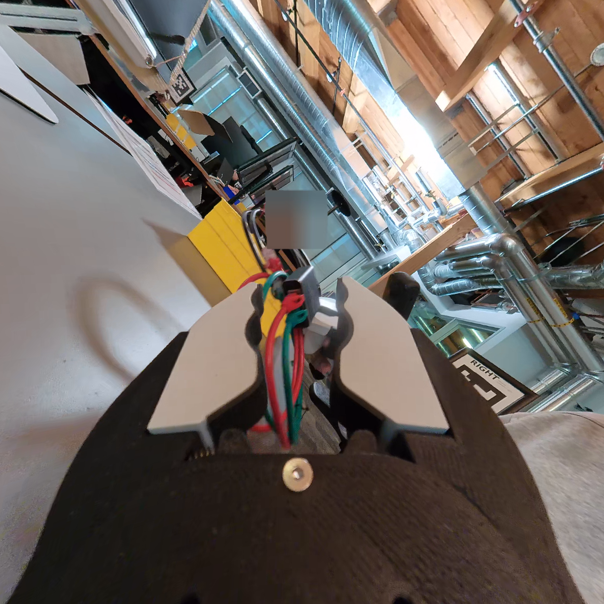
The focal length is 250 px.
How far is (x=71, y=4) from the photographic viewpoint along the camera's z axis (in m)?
1.97

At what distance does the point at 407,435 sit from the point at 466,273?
3.77 meters

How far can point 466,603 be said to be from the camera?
36mm

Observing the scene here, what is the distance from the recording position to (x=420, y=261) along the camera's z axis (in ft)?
9.83

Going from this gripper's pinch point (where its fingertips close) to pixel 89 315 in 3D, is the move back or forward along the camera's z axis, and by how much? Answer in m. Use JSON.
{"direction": "forward", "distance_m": 0.025}

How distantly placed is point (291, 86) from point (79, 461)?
6.11m

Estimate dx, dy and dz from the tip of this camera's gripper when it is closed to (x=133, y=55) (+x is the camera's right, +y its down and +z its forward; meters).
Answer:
(-0.195, -0.278, 0.152)

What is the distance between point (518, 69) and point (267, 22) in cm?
462.5

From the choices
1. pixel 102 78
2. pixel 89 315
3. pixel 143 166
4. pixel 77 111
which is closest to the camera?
pixel 89 315

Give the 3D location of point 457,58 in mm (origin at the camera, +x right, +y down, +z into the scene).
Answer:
(1578, -2467, 2566)

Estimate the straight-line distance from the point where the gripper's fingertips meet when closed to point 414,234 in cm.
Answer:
443.9

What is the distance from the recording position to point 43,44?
1.73 m

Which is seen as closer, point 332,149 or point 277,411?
point 277,411

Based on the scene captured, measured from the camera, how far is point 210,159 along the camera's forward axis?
4104mm

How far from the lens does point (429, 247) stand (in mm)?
2979

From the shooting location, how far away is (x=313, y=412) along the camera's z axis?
2830 millimetres

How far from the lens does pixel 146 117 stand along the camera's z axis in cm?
213.9

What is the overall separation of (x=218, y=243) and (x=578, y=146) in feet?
10.93

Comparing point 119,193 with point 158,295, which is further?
point 119,193

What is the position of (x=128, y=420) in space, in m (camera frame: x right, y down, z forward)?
(-0.044, 0.030, 0.064)

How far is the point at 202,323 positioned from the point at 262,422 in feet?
0.63

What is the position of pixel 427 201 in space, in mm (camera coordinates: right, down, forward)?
(1939, -1546, 3910)

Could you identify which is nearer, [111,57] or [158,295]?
[158,295]

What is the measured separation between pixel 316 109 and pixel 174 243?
5334 millimetres

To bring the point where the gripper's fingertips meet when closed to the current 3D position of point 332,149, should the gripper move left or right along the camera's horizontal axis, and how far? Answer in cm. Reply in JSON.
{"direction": "right", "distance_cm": 58.3}

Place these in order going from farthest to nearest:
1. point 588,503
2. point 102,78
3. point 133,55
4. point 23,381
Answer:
point 102,78, point 133,55, point 588,503, point 23,381

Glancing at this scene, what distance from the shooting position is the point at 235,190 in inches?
166.05
